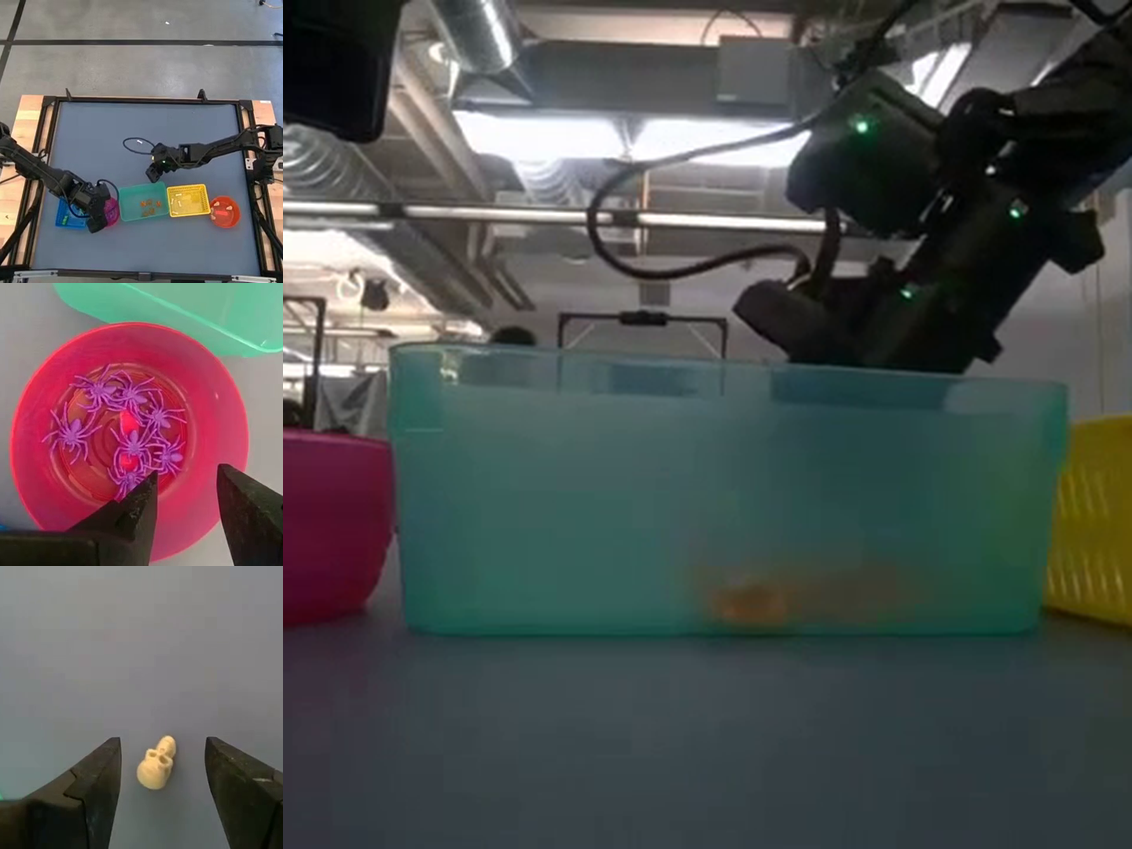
Query: Which is the more distant of the pink bowl at (x=35, y=420) and pixel (x=69, y=470)?
Result: pixel (x=69, y=470)
Query: What is the depth value of pixel (x=178, y=548)? Report lengths in cm. Just the number.
Result: 14.5
Query: Out of pixel (x=252, y=497) and pixel (x=110, y=318), which is closer in?
Result: pixel (x=252, y=497)
Query: Find the distance between pixel (x=167, y=429) and the camera. Report lengths in cm. Just the number.
Result: 17.5
